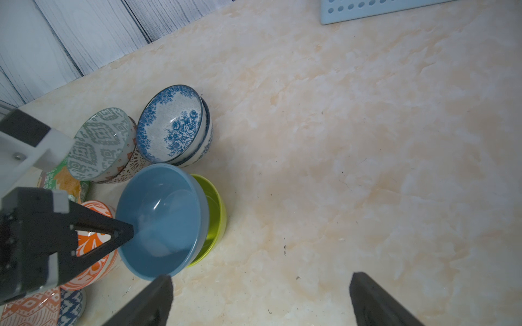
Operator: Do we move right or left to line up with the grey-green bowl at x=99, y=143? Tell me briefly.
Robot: Left, as far as I can tell.
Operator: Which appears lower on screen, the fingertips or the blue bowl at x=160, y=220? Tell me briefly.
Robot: In the camera image, the fingertips appear lower than the blue bowl at x=160, y=220.
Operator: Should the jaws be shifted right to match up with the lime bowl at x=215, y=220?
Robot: Nope
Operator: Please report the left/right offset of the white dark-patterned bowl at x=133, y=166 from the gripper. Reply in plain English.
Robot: Roughly 0.202 meters to the left for the white dark-patterned bowl at x=133, y=166.
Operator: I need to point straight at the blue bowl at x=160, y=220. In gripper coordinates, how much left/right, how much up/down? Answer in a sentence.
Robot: The sideways and vertical offset from the gripper's axis to the blue bowl at x=160, y=220 is 0.127 meters to the left and 0.072 meters down.
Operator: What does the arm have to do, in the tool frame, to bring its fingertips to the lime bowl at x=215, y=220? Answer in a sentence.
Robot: The hand-frame displacement from the fingertips to the lime bowl at x=215, y=220 is 0.055 meters to the left, 0.067 meters down and 0.114 meters forward.
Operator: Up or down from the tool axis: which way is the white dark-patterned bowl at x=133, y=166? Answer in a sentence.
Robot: In the gripper's frame, the vertical direction toward the white dark-patterned bowl at x=133, y=166 is down.
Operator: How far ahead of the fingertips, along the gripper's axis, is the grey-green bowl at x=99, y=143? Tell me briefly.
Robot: Something like 0.231 meters.
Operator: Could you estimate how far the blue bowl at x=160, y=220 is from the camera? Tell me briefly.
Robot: Approximately 0.235 meters.
